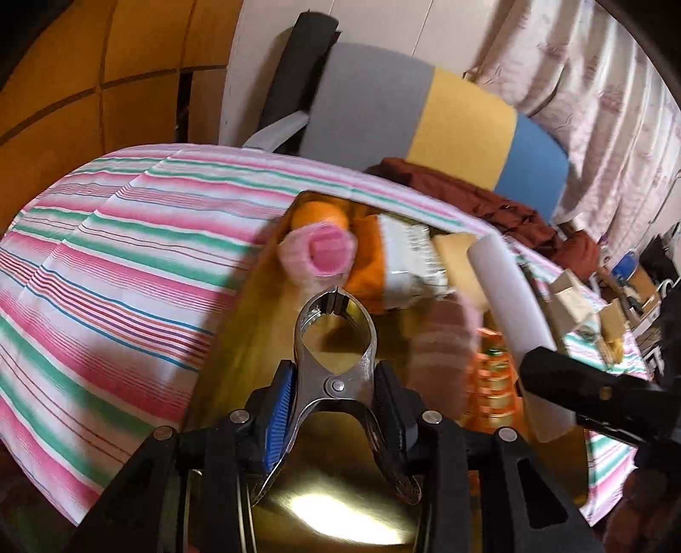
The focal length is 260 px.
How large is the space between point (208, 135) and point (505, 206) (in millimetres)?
1316

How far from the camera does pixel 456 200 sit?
30.94 inches

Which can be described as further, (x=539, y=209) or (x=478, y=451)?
(x=539, y=209)

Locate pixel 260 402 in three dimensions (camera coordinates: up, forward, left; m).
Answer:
(-0.038, 0.085, 0.026)

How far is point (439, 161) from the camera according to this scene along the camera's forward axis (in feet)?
2.631

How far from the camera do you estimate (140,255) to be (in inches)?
7.71

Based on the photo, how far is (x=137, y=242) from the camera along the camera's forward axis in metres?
0.204

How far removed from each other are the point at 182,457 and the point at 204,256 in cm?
19.0

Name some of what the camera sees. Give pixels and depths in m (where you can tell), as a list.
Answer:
- dark red garment (468, 200): 0.792 m
- shiny gold tray (251, 340): 0.162 m
- striped cloth (107, 264)

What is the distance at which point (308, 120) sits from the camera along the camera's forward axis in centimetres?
76.8

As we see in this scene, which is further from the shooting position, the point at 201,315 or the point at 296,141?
the point at 296,141

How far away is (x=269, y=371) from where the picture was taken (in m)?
0.162

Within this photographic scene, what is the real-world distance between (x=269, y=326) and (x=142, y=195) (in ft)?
0.887

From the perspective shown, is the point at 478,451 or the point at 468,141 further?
the point at 468,141

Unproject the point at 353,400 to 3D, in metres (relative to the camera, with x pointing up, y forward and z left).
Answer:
(-0.043, 0.101, -0.008)

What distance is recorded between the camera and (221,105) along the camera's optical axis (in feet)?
3.049

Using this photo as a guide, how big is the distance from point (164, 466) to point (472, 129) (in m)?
1.085

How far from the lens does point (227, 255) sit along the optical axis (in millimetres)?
224
